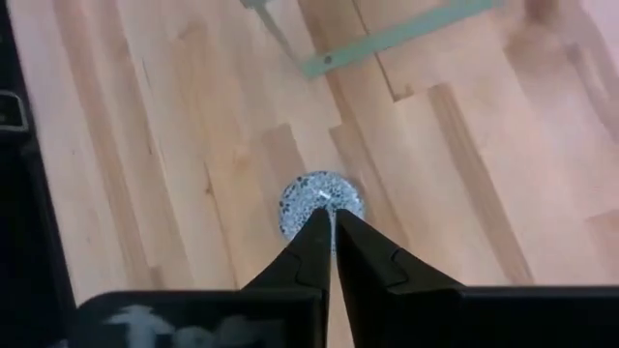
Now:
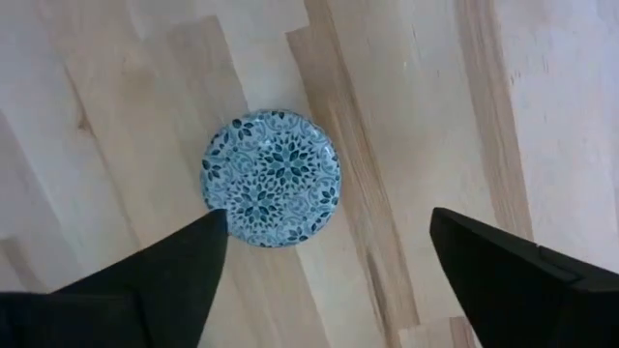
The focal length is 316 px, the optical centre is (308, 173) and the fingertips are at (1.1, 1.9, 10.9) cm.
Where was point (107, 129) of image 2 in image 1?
[222, 192]
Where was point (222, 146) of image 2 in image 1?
[291, 192]
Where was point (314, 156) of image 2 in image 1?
[344, 195]
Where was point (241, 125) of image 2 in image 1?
[302, 179]
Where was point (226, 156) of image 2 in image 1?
[293, 198]
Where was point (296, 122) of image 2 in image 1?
[333, 176]
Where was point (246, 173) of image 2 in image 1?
[305, 208]
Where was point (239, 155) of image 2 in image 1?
[300, 197]
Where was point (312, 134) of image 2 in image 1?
[343, 183]
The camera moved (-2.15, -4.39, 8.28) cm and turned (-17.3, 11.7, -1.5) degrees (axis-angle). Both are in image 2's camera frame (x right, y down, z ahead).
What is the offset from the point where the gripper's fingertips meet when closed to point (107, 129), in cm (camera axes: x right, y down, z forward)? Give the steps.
In image 1: (222, 192)
Lens distortion: small
With the camera's turn undone = (222, 192) rotated by (17.3, -11.7, 1.5) degrees = (144, 89)
Disparity in y = 89 − 129 = -40 px
Pixels from centre = 89 − 173 = -84 px
Depth = (focal length × move down − pixels from centre × move ahead) ÷ disparity = (316 × (-4.39) − (-84) × 8.28) ÷ (-40) = (-1387.24 − (-695.52)) ÷ (-40) = -691.72 ÷ (-40) = 17.3 cm
Right of the camera ≈ -11.1 cm
Down from the camera ≈ -2.5 cm
Offset = (right, down, depth) − fingertips = (-11.1, -2.5, 17.3) − (1.1, 1.9, 10.9) = (-12.2, -4.4, 6.4) cm
Would closing now pinch that exact spot? no
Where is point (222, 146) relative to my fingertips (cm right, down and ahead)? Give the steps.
In image 1: (291, 192)
Lens distortion: small
With the camera's turn undone = (291, 192) rotated by (17.3, -11.7, 1.5) degrees = (223, 92)
Disparity in y = 92 − 146 = -54 px
Pixels from centre = 92 − 173 = -81 px
Depth = (focal length × move down − pixels from centre × move ahead) ÷ disparity = (316 × (-4.39) − (-81) × 8.28) ÷ (-54) = (-1387.24 − (-670.68)) ÷ (-54) = -716.56 ÷ (-54) = 13.3 cm
Right of the camera = (x − centre x) × depth ÷ focal length = (222 − 308) × 13.3 ÷ 316 = -3.6 cm
Down from the camera = (y − centre y) × depth ÷ focal length = (146 − 173) × 13.3 ÷ 316 = -1.1 cm
Offset = (right, down, depth) − fingertips = (-3.6, -1.1, 13.3) − (1.1, 1.9, 10.9) = (-4.7, -3.0, 2.4) cm
Would closing now pinch that exact spot? no
